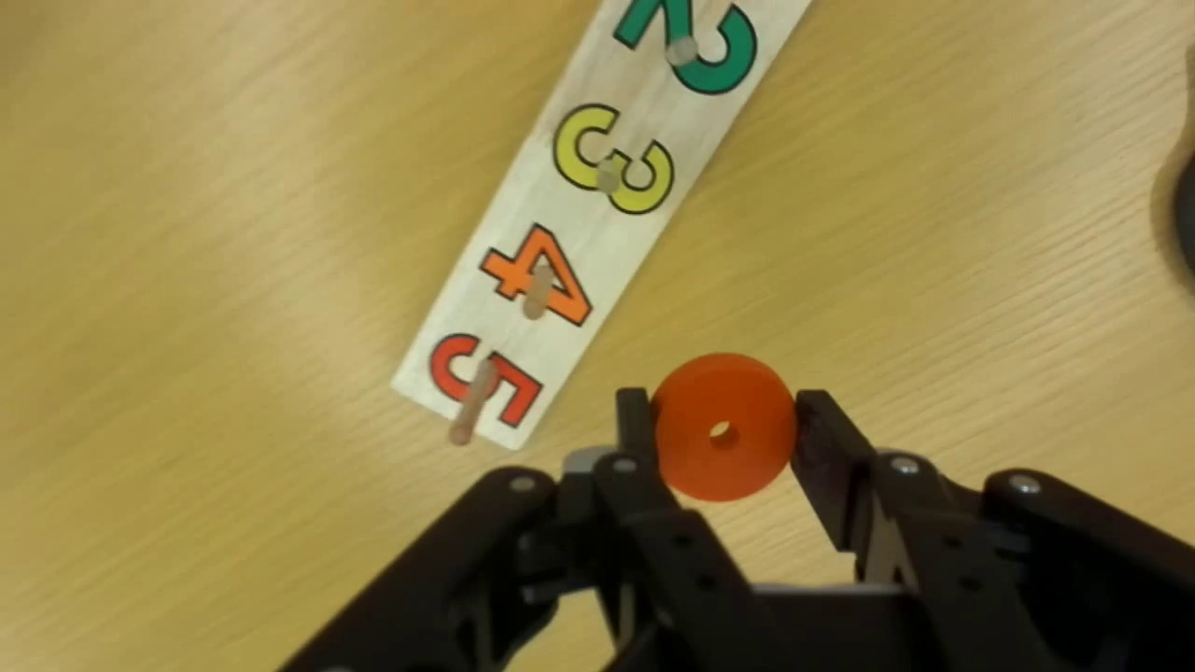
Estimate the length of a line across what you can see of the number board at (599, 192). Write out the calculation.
Physical span ≈ 5.4 cm
Endpoints: (522, 143), (662, 233)
Span in pixels = √((662 - 522)² + (233 - 143)²) = 166 px
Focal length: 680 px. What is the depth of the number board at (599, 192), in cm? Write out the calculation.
Distance from the camera = focal length × physical span / span in pixels = 680 × 5.4 / 166 = 22.1 cm
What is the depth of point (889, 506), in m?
0.111
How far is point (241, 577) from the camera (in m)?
0.292
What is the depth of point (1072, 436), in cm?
27.5
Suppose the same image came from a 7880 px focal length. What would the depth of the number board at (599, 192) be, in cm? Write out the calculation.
Distance from the camera = focal length × physical span / span in pixels = 7880 × 5.4 / 166 = 256.3 cm
